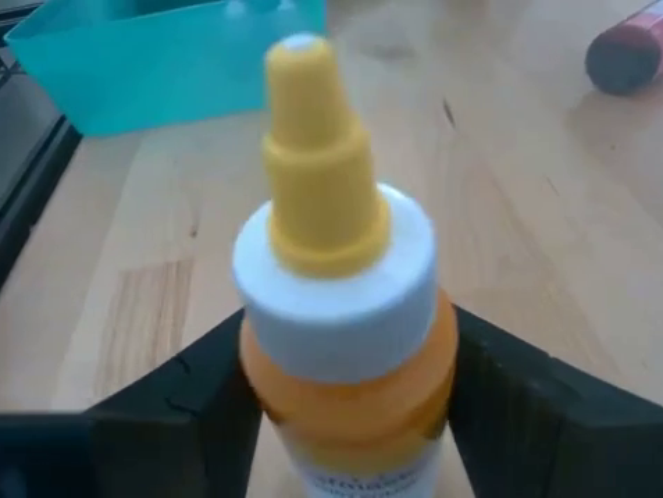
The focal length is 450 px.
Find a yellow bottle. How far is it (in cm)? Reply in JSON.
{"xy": [350, 328], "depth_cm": 5.9}
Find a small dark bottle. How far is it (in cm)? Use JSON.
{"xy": [635, 52], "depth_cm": 22.1}
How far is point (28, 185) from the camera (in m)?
0.259
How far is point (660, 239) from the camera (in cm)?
16.8
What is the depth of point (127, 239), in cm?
21.6
